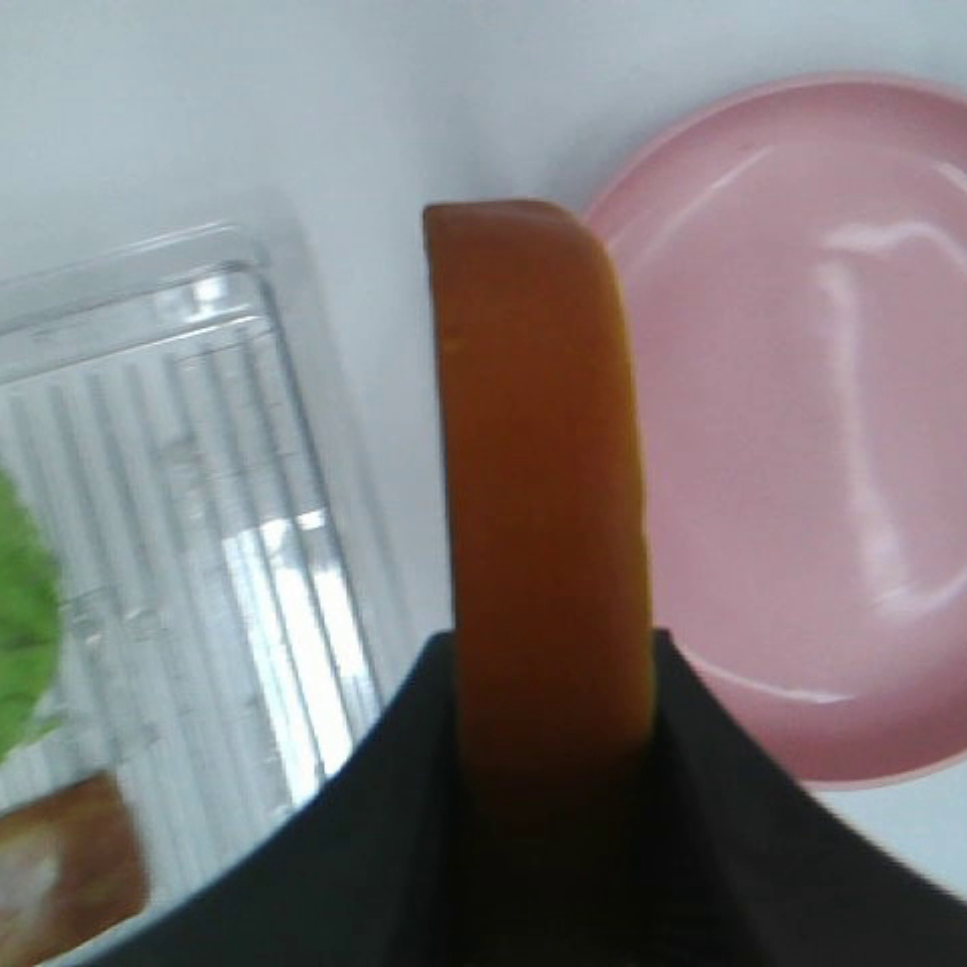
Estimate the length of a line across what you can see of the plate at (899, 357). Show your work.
Physical size ≈ 20.7 cm
Opposite edges: (841, 76), (957, 755)
Size in the image = √((957 - 841)² + (755 - 76)²) = 689 px
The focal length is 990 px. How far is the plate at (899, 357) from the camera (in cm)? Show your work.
Distance from the camera = focal length · physical size / size in the image = 990 · 20.7 / 689 = 29.7 cm
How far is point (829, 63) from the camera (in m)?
0.328
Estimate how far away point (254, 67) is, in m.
0.305
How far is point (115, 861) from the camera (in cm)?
29.1
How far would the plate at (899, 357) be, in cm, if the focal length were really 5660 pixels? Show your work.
Distance from the camera = focal length · physical size / size in the image = 5660 · 20.7 / 689 = 170.0 cm
